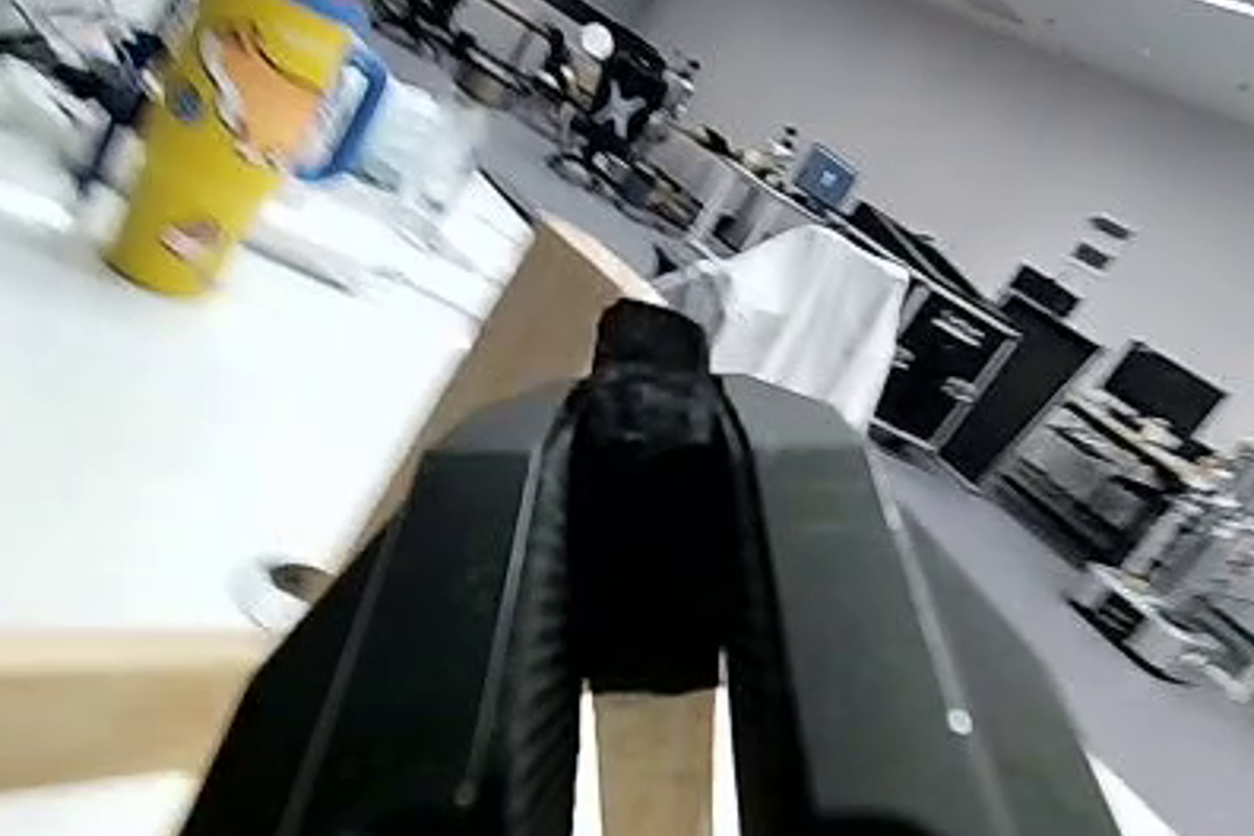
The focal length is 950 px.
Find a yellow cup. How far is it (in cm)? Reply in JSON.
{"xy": [270, 49], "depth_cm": 54.3}
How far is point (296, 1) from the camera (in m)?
0.540
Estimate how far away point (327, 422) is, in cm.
55.9
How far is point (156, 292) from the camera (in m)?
0.586
